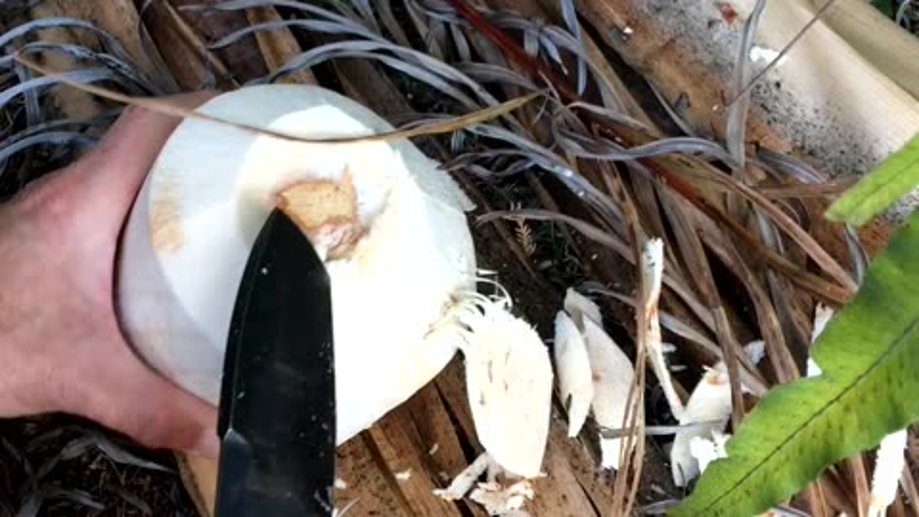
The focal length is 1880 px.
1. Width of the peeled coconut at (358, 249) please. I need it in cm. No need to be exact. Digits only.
10
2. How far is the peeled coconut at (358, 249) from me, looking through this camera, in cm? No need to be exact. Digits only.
59
